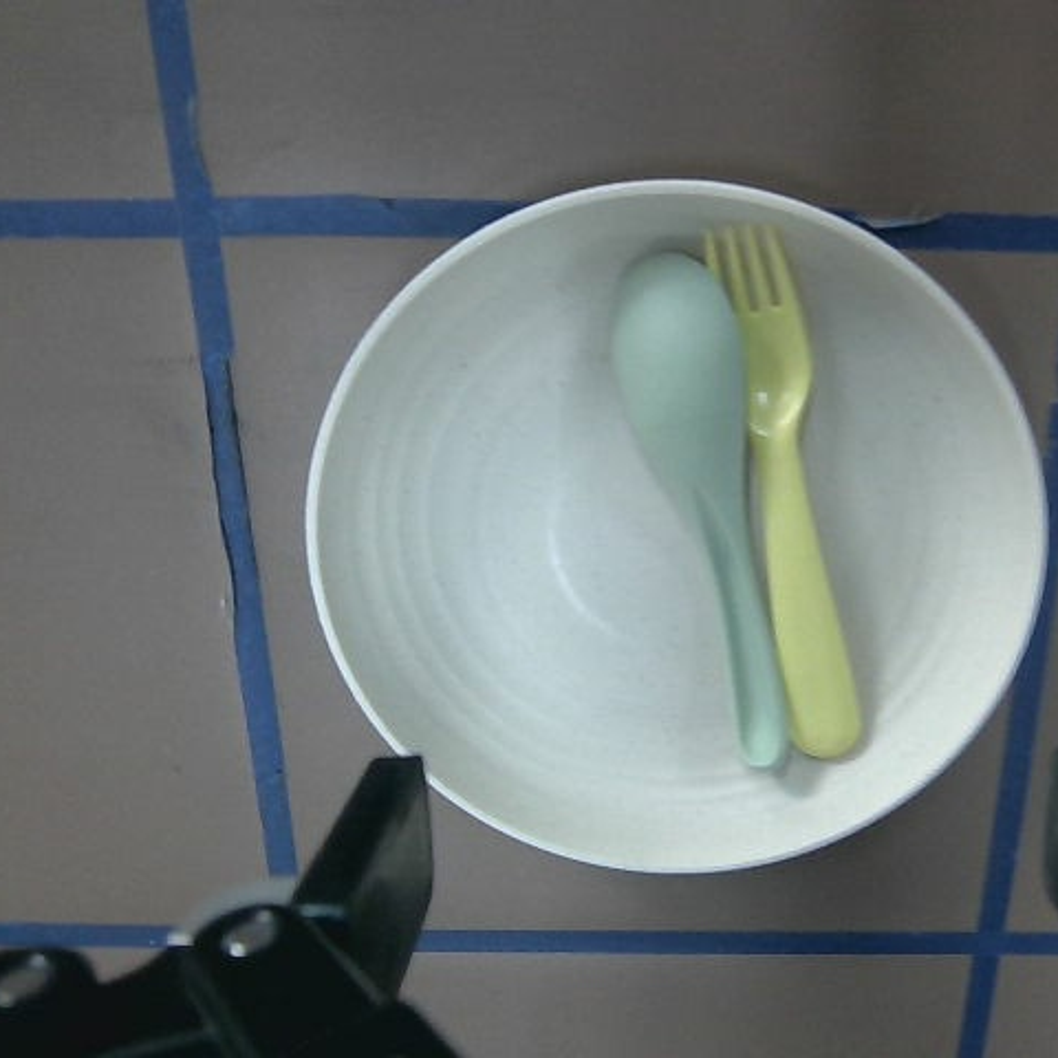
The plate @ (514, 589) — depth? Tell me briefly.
About 30.7cm from the camera.
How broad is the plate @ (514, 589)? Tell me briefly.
Maybe 19.8cm.
